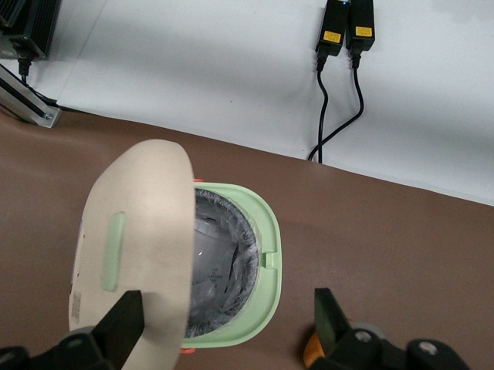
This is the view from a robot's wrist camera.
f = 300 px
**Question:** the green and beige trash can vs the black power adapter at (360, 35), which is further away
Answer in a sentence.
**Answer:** Comparing how far the green and beige trash can and the black power adapter at (360, 35) are from the camera, the farther is the black power adapter.

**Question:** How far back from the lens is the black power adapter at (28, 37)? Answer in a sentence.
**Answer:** The black power adapter at (28, 37) lies at roughly 19.7 inches from the camera.

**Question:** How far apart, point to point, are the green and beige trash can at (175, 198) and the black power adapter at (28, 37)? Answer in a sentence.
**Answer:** The black power adapter at (28, 37) lies at a distance from the green and beige trash can at (175, 198) of about 21.6 inches.

